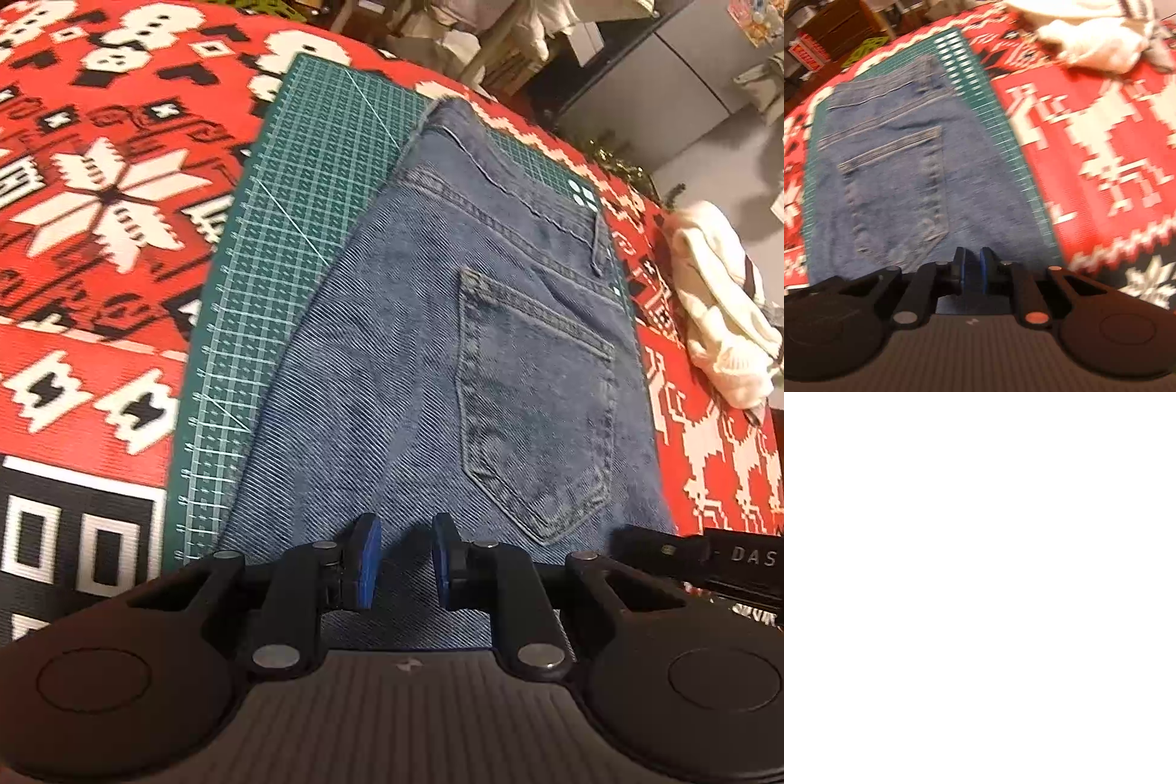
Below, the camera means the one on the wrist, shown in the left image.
* **the dark green gridded cutting mat located at (x=284, y=254) depth:** 20.3 cm.
* **viewer distance to point (x=503, y=598):** 7.5 cm.
* **point (x=512, y=303) z-depth:** 22.7 cm.
* **point (x=555, y=142) camera depth:** 38.3 cm.
